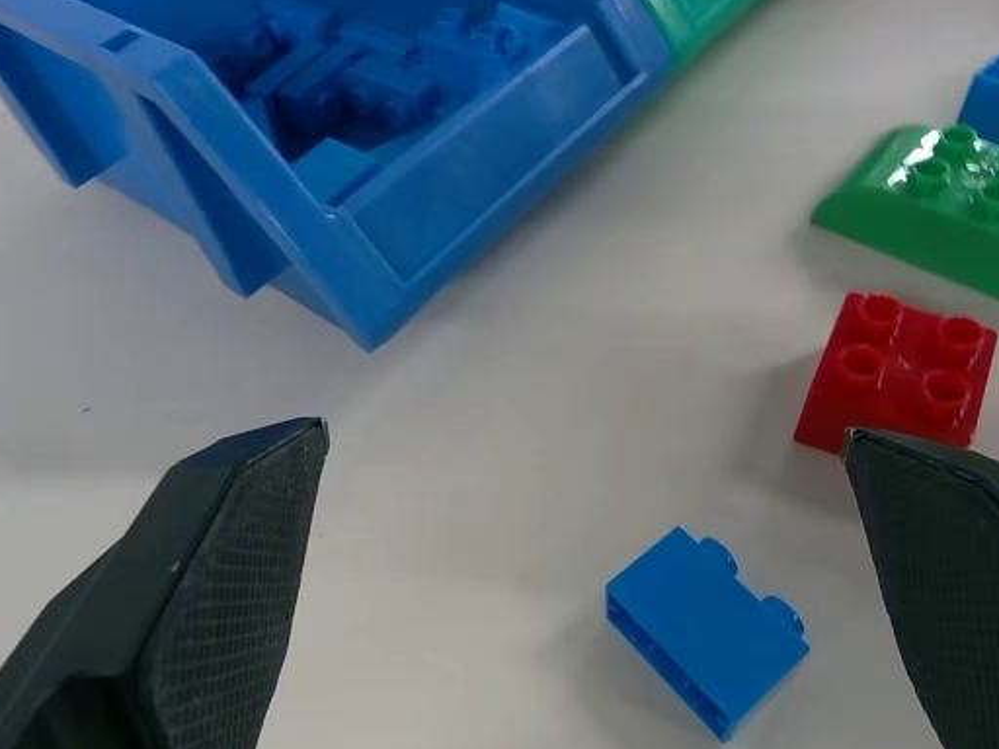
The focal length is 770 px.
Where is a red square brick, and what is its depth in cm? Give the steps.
Location: (900, 375)
Edges: (818, 363), (979, 409)
Apparent size = √((979 - 818)² + (409 - 363)²) = 167 px
Physical size ≈ 3.2 cm
Distance = focal length × physical size / apparent size = 770 × 3.2 / 167 = 14.8 cm
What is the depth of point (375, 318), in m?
0.17
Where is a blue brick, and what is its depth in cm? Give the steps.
Location: (707, 629)
Edges: (641, 554), (771, 691)
Apparent size = √((771 - 641)² + (691 - 554)²) = 189 px
Physical size ≈ 3.1 cm
Distance = focal length × physical size / apparent size = 770 × 3.1 / 189 = 12.6 cm
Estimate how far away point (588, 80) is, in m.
0.20
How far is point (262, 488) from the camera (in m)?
0.08
